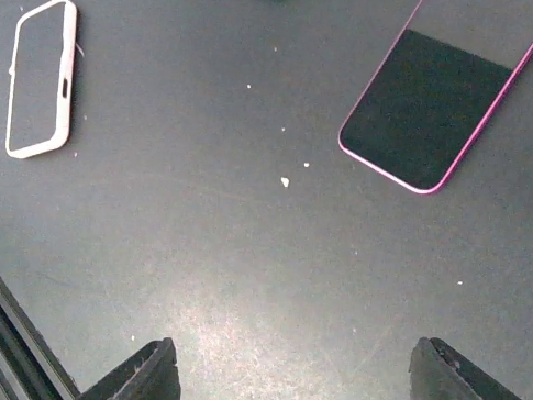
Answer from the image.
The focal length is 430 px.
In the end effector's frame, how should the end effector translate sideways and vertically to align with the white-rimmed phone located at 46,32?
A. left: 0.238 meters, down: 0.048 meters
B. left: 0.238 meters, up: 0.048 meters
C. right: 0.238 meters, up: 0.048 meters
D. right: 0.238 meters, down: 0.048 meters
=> B.
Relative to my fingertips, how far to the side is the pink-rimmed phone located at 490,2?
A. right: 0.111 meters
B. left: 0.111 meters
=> A.
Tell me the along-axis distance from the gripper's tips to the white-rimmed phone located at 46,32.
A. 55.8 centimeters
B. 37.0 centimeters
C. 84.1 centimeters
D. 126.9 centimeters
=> B.
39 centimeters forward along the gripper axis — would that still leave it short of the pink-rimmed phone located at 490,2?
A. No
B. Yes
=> A.
